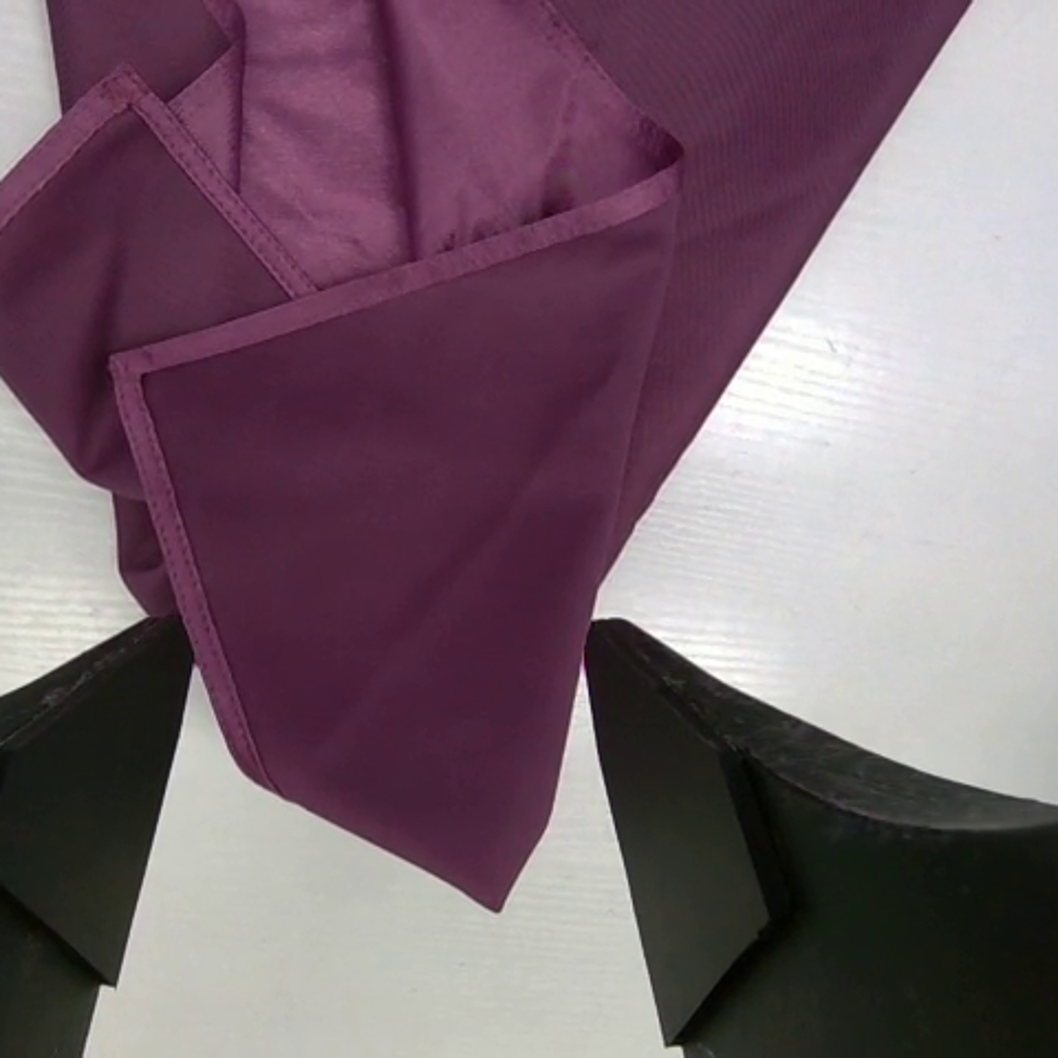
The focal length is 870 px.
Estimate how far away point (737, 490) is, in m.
0.302
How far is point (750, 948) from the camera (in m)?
0.081
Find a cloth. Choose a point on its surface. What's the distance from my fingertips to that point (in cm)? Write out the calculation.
Where the fingertips would meet: pixel (384, 635), depth ≈ 14.9 cm
Cloth: pixel (384, 292), depth ≈ 25.1 cm
Ahead = object depth − fingertip depth = 25.1 − 14.9 = 10.2 cm
Right of the fingertips ≈ -0.4 cm
Down from the fingertips ≈ -8.9 cm
Straight-line distance = √(ahead² + right² + down²) = √(10.2² + (-0.4)² + (-8.9)²) = 13.5 cm
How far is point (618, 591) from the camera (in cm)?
30.4
